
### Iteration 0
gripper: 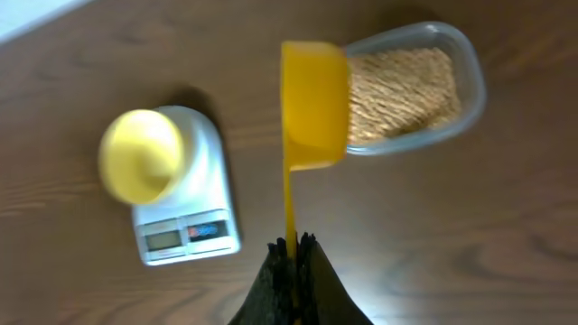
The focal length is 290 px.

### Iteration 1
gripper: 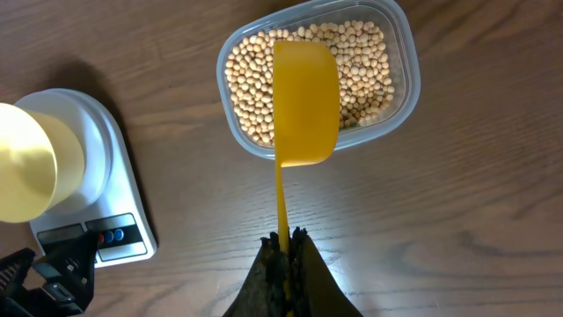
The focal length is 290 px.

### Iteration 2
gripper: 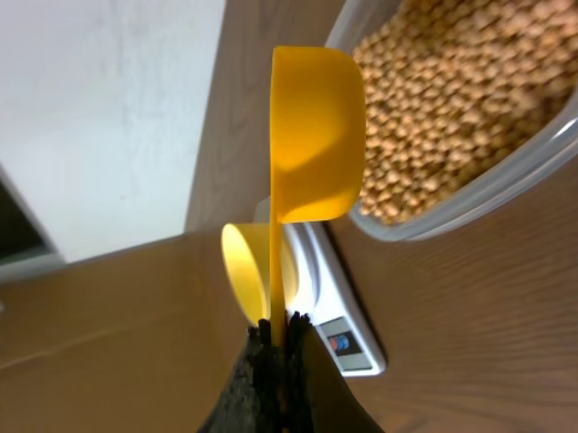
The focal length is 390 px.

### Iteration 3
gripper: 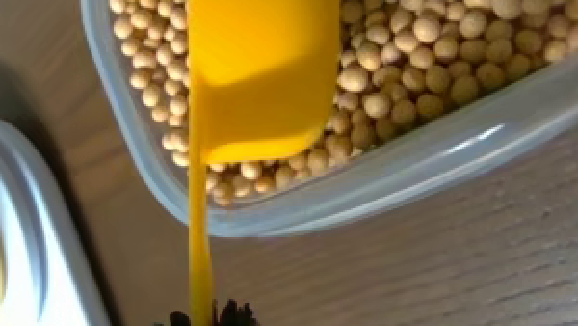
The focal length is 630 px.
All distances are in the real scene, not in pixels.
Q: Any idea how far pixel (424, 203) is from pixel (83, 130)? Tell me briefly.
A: Roughly 196 mm in a straight line.
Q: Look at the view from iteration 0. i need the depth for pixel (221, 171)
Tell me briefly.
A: Depth: 401 mm.
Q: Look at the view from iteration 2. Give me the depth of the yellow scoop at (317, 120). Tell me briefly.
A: Looks like 118 mm.
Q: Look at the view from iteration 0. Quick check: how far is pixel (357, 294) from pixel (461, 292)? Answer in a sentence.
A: That's roughly 118 mm.
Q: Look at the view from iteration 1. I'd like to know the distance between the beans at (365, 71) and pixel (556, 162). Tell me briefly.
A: Straight line: 209 mm.
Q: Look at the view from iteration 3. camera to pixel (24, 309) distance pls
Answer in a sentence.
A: It's roughly 344 mm from the lens.
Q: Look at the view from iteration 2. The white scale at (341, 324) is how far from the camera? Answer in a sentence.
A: The depth is 397 mm.
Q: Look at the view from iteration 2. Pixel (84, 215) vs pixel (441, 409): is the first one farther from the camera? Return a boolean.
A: true
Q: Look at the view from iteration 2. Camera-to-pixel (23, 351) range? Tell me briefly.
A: About 992 mm.
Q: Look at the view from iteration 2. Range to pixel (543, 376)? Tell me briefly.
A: Looks like 236 mm.
